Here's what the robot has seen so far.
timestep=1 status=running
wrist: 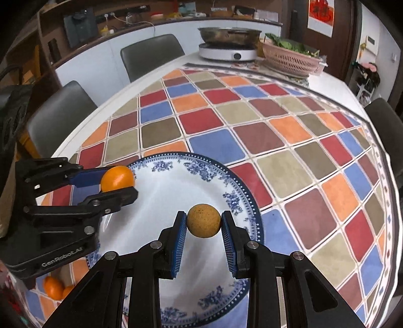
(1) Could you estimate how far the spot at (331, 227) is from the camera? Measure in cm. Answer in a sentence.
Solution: I'd say 14.6 centimeters.
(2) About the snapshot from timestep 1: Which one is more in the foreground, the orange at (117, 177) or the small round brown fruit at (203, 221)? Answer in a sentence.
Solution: The small round brown fruit sits closer.
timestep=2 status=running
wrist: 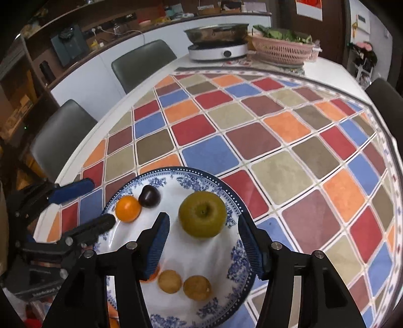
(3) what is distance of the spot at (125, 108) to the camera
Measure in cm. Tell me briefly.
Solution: Depth: 38.7 centimeters.
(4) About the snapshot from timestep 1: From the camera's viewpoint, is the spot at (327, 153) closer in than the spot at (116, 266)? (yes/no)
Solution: no
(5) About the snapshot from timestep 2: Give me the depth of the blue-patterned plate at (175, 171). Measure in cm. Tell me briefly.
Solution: Depth: 20.7 centimeters.
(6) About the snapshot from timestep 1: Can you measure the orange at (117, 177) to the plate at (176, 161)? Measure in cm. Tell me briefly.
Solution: Best guess: 8.9 centimeters.
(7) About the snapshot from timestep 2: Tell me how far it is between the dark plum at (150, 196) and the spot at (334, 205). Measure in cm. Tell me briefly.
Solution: Roughly 24.2 centimeters.
